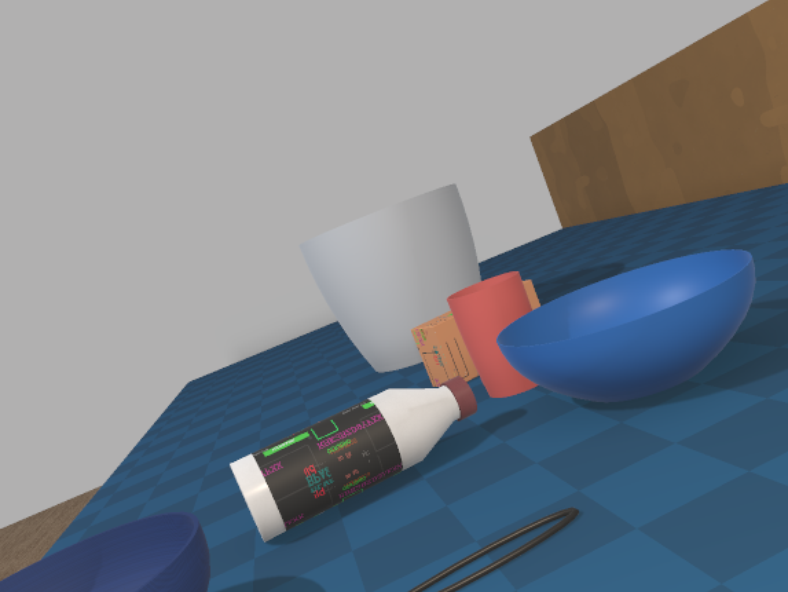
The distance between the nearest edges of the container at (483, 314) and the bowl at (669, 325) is 0.4 inches.
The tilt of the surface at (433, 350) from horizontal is 89°.
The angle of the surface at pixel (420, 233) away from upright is 4°.
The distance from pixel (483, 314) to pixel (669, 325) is 7.2 inches.
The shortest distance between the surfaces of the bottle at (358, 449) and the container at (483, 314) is 2.0 inches.
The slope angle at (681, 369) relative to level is 40°.
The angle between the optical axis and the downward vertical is 86°.
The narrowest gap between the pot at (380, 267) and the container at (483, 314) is 8.6 inches.
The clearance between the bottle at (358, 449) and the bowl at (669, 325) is 1.3 inches.
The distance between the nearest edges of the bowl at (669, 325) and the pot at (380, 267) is 11.2 inches.
